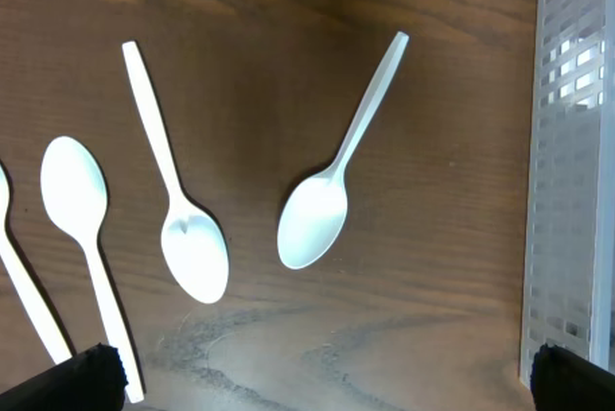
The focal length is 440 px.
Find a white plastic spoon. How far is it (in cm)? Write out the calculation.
Pixel: (193, 240)
Edges: (125, 63), (214, 301)
Size in the image = √((214 − 125)² + (301 − 63)²) = 254 px
True size ≈ 16.0 cm
Depth = focal length × true size / size in the image = 440 × 16.0 / 254 = 27.7 cm
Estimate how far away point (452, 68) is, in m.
0.291
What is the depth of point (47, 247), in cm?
26.7
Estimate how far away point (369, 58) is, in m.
0.286
